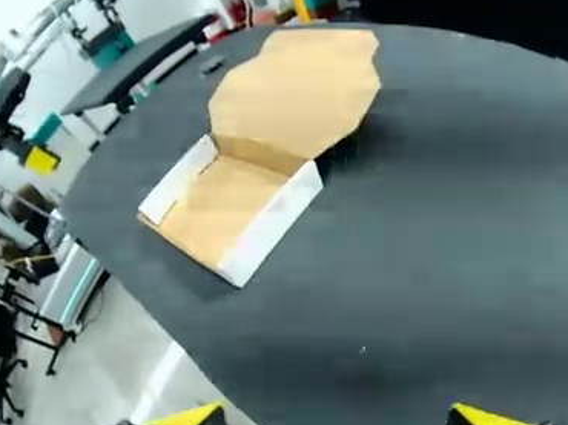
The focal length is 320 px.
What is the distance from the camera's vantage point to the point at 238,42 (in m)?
0.829

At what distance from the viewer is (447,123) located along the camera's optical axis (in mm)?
355

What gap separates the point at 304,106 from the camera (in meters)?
0.354

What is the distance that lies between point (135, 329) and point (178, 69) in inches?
45.67

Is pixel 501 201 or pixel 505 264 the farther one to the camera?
pixel 501 201

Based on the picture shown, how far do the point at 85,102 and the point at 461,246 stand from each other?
1809mm

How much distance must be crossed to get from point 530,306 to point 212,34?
4002 mm

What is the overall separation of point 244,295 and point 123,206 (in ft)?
1.106

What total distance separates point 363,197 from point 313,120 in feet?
0.325

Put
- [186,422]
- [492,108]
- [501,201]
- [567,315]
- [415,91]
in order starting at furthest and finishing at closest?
1. [415,91]
2. [492,108]
3. [501,201]
4. [567,315]
5. [186,422]

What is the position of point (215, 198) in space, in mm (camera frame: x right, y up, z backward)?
(-88, 20, -413)

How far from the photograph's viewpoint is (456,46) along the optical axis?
18.61 inches

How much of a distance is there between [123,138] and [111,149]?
42mm

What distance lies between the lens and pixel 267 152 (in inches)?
14.93

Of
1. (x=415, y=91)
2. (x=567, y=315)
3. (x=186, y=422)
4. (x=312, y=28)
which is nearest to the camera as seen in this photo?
(x=186, y=422)

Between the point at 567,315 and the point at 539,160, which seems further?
the point at 539,160

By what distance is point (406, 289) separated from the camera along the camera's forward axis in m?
0.252

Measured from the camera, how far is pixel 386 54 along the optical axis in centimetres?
51.1

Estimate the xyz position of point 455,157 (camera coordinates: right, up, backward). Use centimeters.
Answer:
(18.4, 7.0, -31.9)

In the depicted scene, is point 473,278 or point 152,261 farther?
point 152,261

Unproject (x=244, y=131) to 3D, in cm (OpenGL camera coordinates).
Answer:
(-5.1, 10.5, -40.2)

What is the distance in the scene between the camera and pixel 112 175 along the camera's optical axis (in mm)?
620

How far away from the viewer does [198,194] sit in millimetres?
435
